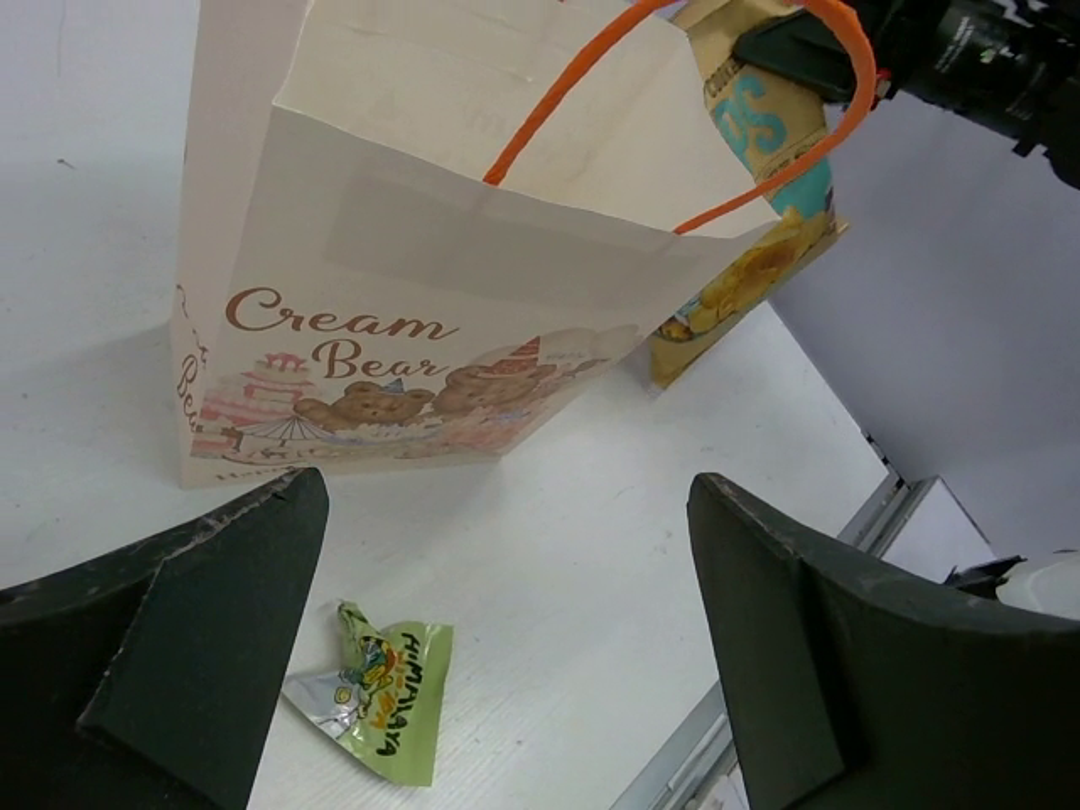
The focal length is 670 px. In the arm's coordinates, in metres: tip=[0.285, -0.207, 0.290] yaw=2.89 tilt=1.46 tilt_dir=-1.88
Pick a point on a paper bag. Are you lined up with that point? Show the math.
Paper bag: pixel (405, 363)
Spot straight below the gripper: (269, 677)
Offset right in the image ≈ 0.005 m
Offset up in the image ≈ 0.102 m
Image right, in the arm's axes = (cos(yaw), sin(yaw)) = (cos(2.89), sin(2.89)) = (-0.969, 0.249)
Image up, in the arm's axes = (-sin(yaw), cos(yaw)) = (-0.249, -0.969)
Move = offset right · image right + offset up · image up = 0.005 · (-0.969, 0.249) + 0.102 · (-0.249, -0.969) = (-0.030, -0.098) m
New position = tip + move = (0.285, -0.207) + (-0.030, -0.098) = (0.255, -0.305) m
Distance to move = √((-0.030)² + (-0.098)²) = 0.102 m
Lined up (within 0.02 m)? 0.102 ≥ 0.02, so no
